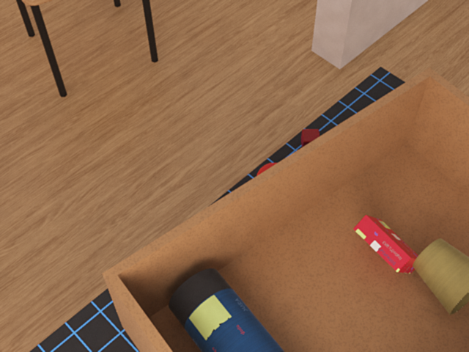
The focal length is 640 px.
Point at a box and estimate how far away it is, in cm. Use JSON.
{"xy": [387, 243], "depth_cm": 94.9}
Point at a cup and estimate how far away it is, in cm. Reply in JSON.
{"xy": [445, 274], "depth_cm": 91.7}
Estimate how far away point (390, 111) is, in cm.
100.9
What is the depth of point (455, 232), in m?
1.041
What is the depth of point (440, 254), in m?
0.932
